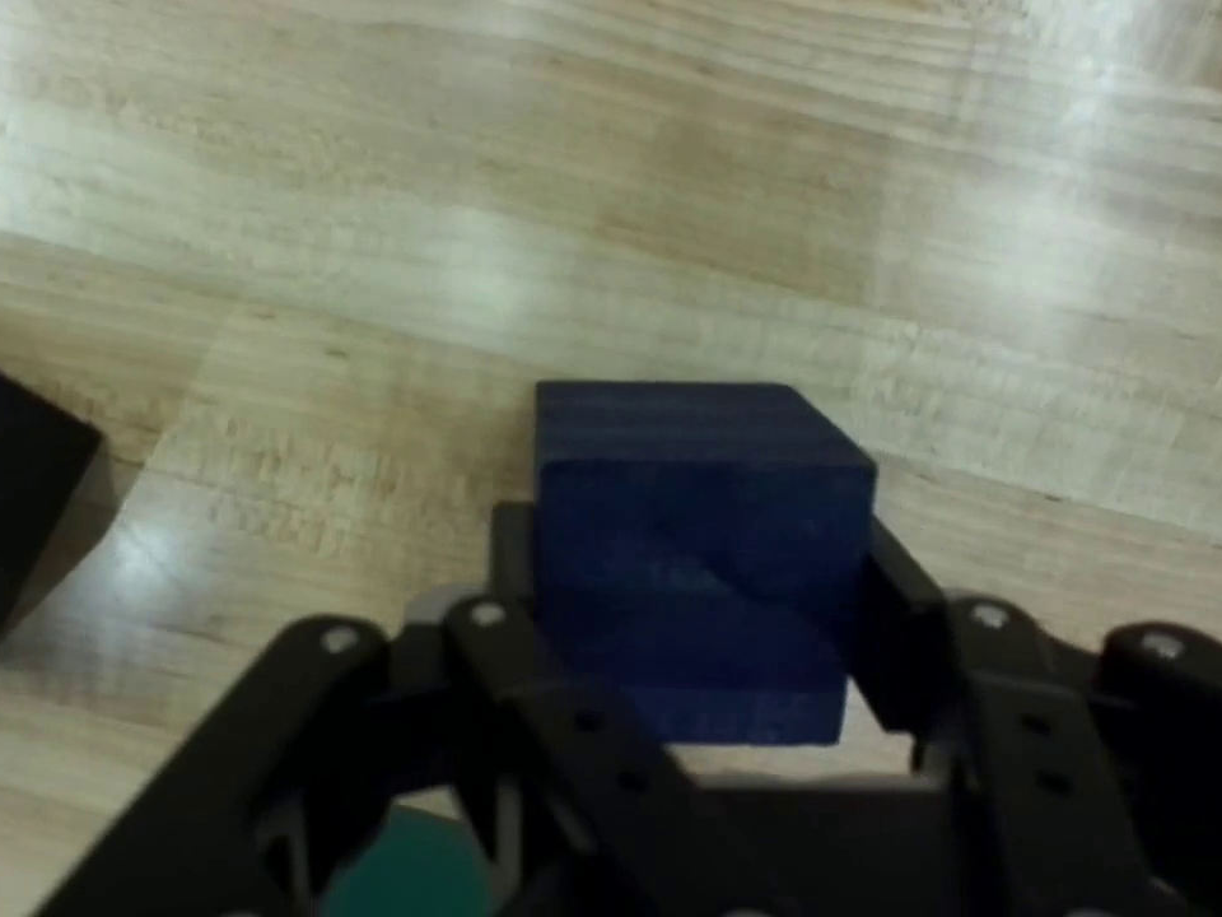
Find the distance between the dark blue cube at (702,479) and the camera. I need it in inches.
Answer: It's roughly 5.5 in from the lens.
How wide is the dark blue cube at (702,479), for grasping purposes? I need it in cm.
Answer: About 5.0 cm.
